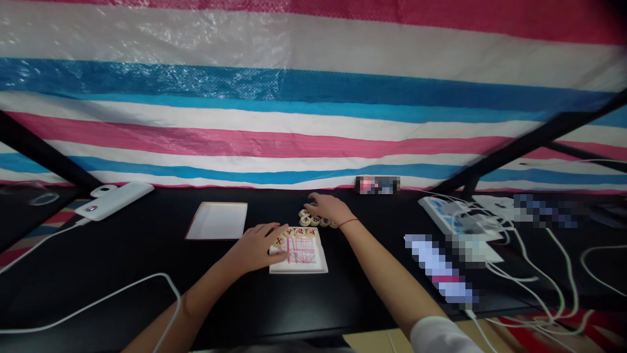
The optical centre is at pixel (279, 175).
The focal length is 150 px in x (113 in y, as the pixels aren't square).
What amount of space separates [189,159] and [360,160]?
41.8cm

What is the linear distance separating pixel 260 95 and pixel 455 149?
560 millimetres

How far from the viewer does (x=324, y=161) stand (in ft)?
1.281

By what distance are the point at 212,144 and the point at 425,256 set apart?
24.43 inches

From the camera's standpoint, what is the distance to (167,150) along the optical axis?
32.1cm

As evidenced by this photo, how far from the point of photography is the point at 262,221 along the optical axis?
61.8 centimetres

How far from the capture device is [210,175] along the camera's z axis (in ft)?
1.329

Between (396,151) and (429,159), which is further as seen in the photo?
(429,159)

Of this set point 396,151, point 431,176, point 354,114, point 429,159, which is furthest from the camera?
point 431,176

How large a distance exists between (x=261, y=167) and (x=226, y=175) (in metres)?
0.098

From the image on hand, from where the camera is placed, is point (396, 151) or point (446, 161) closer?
point (396, 151)

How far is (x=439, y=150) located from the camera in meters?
0.420

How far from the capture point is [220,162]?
0.354 metres

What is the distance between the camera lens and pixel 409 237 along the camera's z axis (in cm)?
39.5

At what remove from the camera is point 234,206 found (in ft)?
1.389

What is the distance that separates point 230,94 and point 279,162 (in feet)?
0.655

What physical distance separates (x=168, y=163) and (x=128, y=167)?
137 mm

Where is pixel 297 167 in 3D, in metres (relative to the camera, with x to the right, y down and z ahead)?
(0.046, -0.026, 0.391)

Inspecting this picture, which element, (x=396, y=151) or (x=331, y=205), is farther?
(x=396, y=151)

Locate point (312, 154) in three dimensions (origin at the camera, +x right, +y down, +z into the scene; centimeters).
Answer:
(7.7, -6.5, 36.8)

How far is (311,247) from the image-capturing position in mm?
364

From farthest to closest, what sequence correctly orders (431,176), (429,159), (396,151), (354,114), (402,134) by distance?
(431,176), (429,159), (396,151), (402,134), (354,114)

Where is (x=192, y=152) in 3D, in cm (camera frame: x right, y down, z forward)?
(-19.0, -6.7, 33.5)
